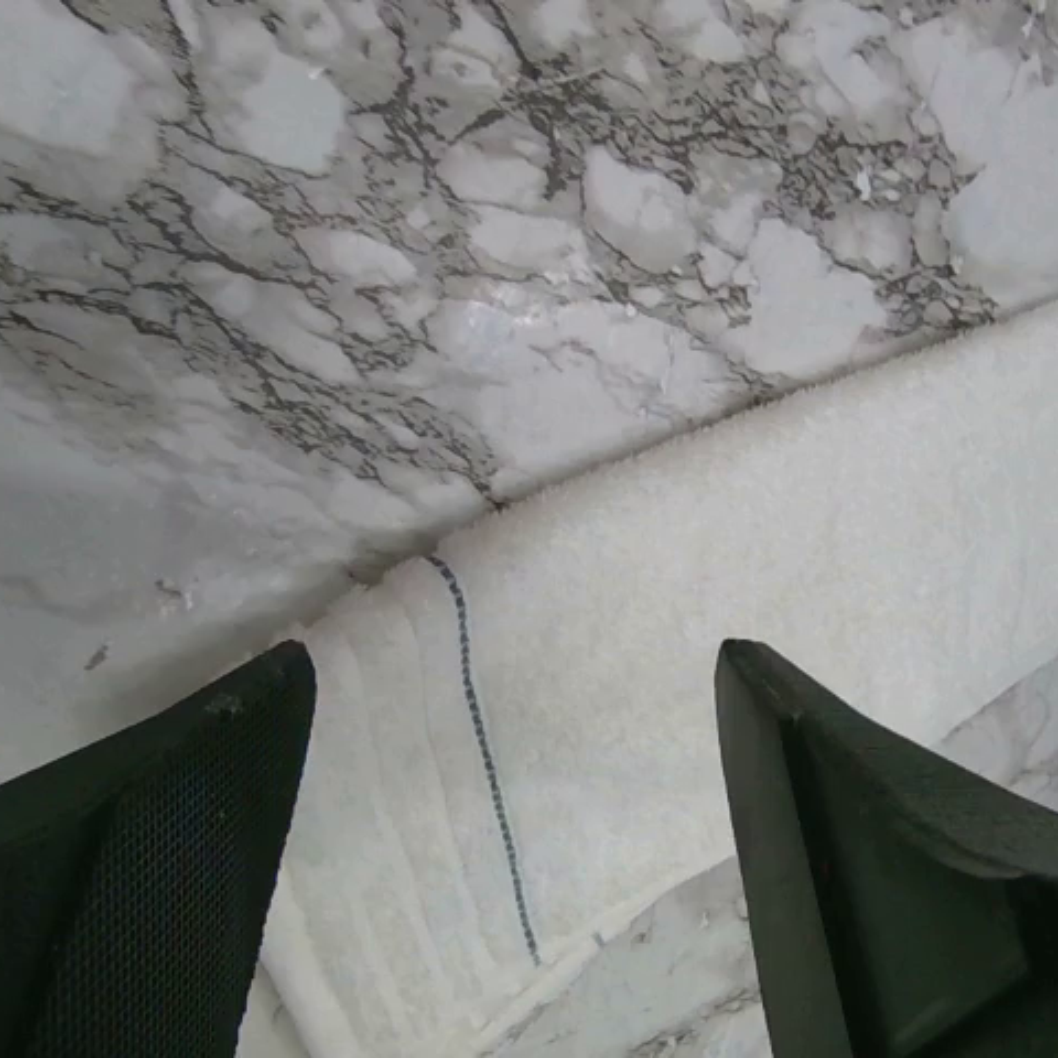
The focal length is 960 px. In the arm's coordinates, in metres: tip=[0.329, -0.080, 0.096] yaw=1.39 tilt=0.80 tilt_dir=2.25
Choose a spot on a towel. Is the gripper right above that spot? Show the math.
Towel: at (911, 523)
Spot straight below the gripper: (315, 531)
Offset right in the picture ~ 0.199 m
Offset up in the picture ~ -0.027 m
Picture right, in the arm's axes = (cos(yaw), sin(yaw)) = (cos(1.39), sin(1.39)) = (0.180, 0.984)
Picture up, in the arm's axes = (-sin(yaw), cos(yaw)) = (-0.984, 0.180)
Move = offset right * picture right + offset up * picture up = 0.199 * (0.180, 0.984) + (-0.027) * (-0.984, 0.180) = (0.062, 0.191) m
Goal = tip + move = (0.329, -0.080) + (0.062, 0.191) = (0.391, 0.111) m
Length of the move = sqrt(0.062**2 + 0.191**2) = 0.201 m
Lined up (within 0.02 m)? 0.201 >= 0.02, so no
